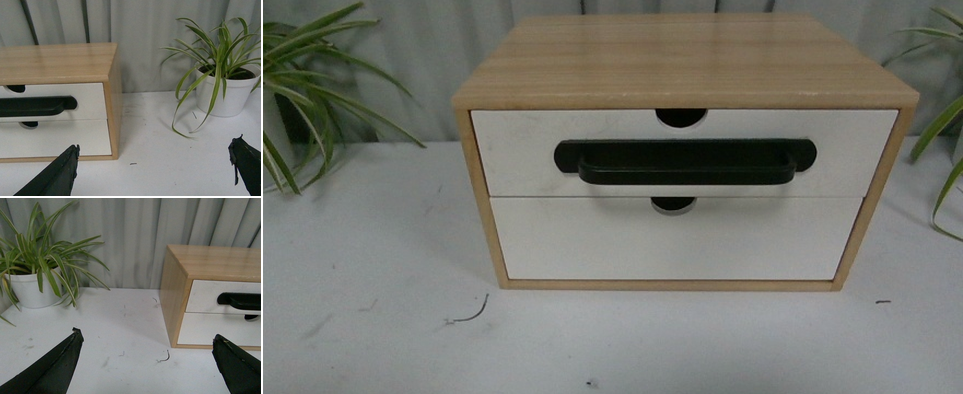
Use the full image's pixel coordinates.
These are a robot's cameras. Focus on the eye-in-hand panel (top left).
**Which one's nearer, the point at (55, 195) or the handle at pixel (28, 106)?**
The point at (55, 195)

**please estimate depth for the point at (231, 15)
Use inches.**
21.9 inches

**For this photo, is the point at (60, 162) or the point at (126, 86) closer to the camera?**
The point at (60, 162)

**Tell which is farther away: the point at (251, 148) or the point at (60, 35).**
The point at (60, 35)

